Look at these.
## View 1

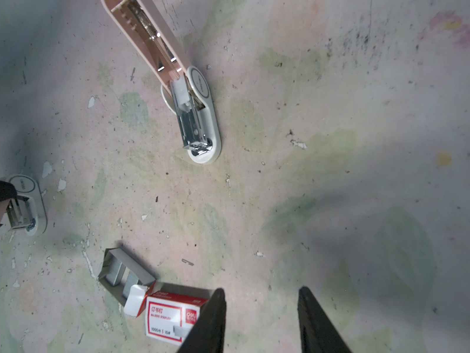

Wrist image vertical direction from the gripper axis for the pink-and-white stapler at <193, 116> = up
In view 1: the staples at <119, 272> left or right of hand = left
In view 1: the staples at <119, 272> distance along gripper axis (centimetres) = 6.8
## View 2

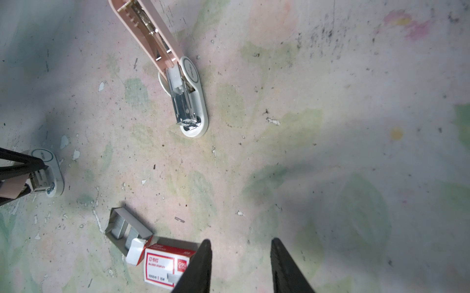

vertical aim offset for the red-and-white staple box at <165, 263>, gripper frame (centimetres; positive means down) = 6.3
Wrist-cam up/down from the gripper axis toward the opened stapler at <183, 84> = up
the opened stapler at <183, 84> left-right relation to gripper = left
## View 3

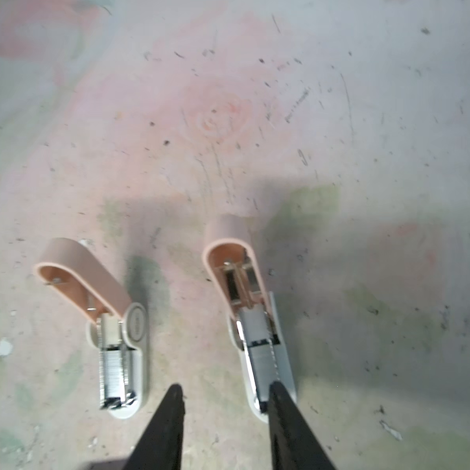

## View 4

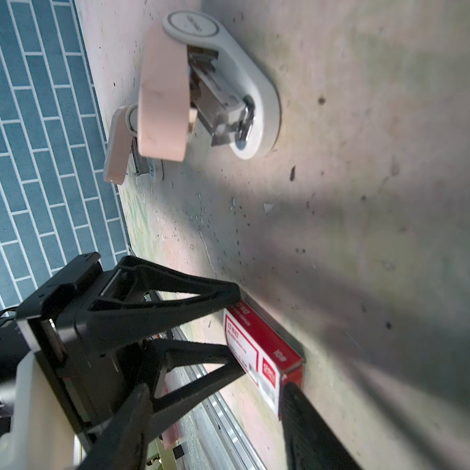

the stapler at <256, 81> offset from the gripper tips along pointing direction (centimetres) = 4.6
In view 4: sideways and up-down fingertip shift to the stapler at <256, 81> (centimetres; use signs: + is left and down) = [-1.7, -9.4]
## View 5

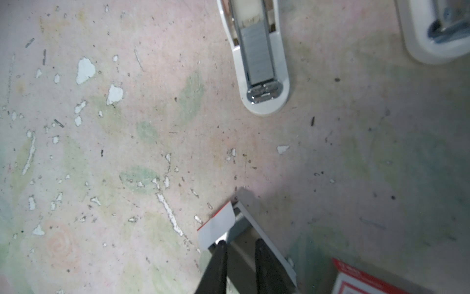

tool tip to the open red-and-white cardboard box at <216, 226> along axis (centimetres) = 1.0
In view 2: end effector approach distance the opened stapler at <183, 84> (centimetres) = 9.3
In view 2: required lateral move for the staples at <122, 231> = left
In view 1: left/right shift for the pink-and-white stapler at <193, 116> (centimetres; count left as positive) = 4.6
